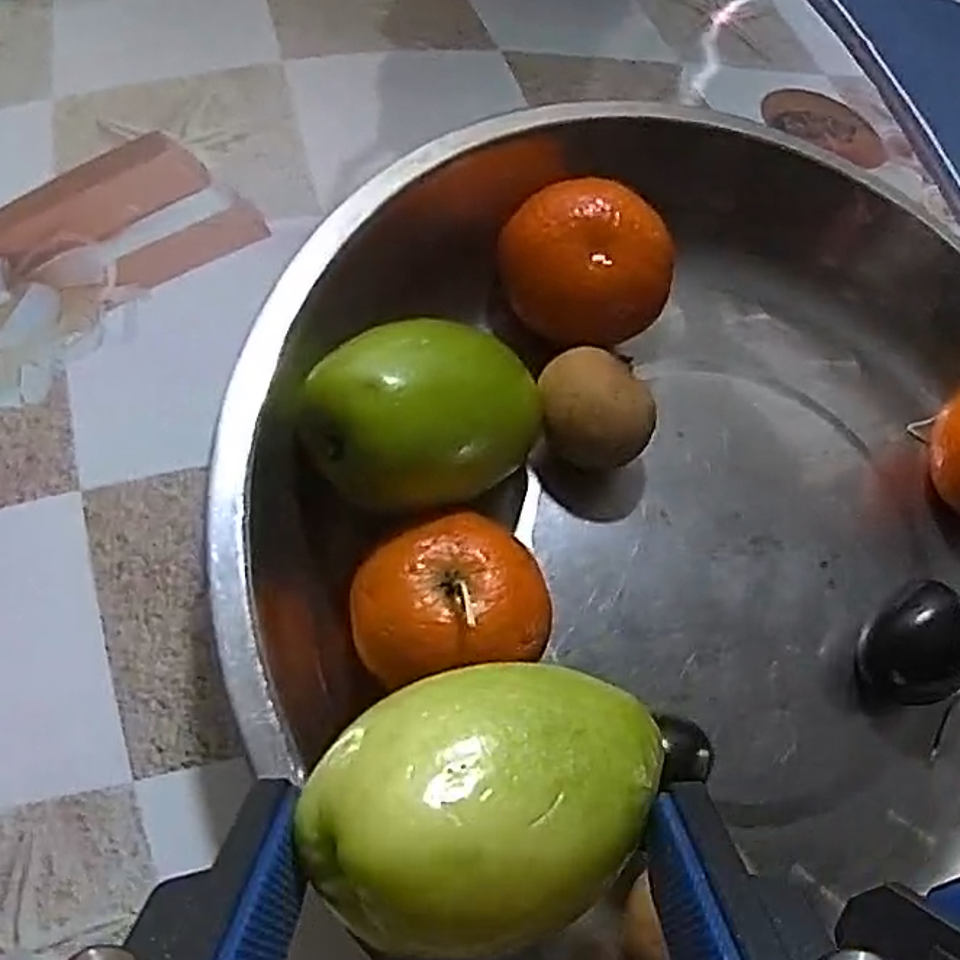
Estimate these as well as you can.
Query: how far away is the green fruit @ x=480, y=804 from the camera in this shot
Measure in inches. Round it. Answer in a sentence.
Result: The green fruit @ x=480, y=804 sits about 4in away.
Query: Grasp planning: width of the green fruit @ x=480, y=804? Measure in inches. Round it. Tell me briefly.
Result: About 2in across.
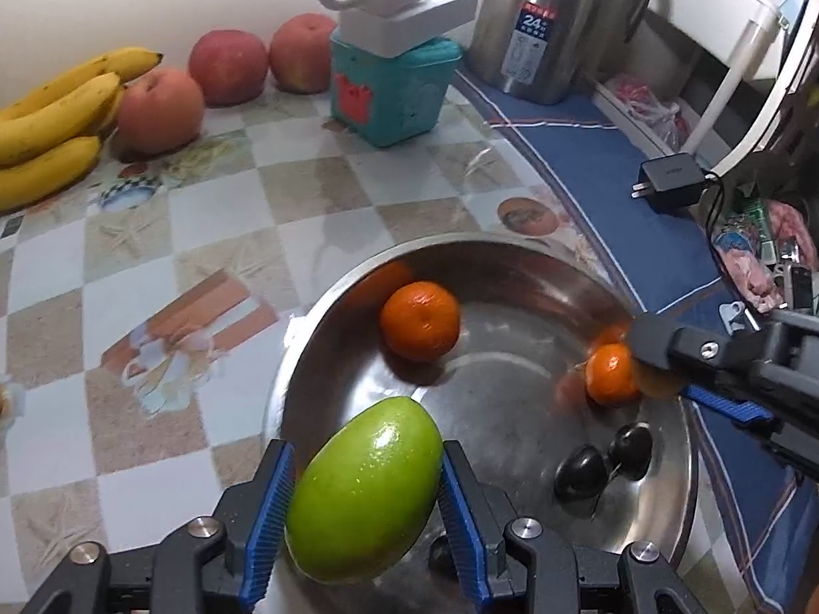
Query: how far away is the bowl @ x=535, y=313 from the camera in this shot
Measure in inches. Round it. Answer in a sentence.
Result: The bowl @ x=535, y=313 sits about 9in away.
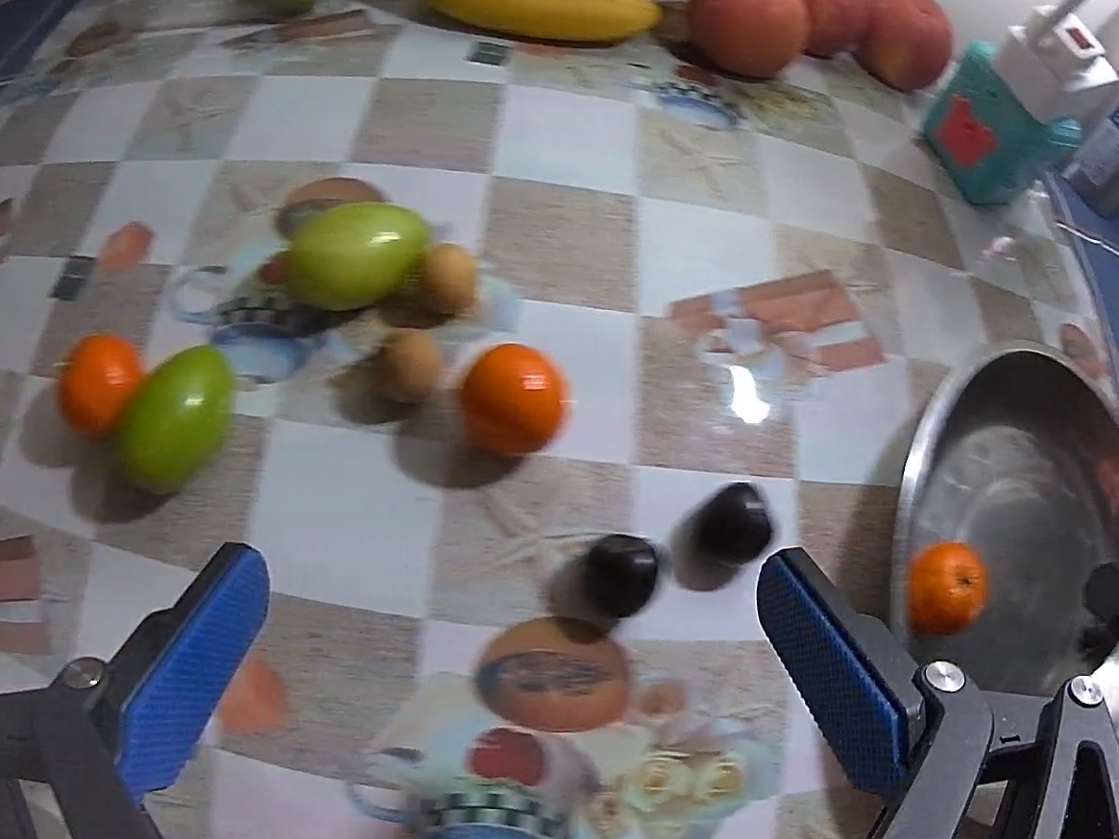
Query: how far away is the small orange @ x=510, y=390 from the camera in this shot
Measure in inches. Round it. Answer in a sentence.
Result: The small orange @ x=510, y=390 sits about 7in away.
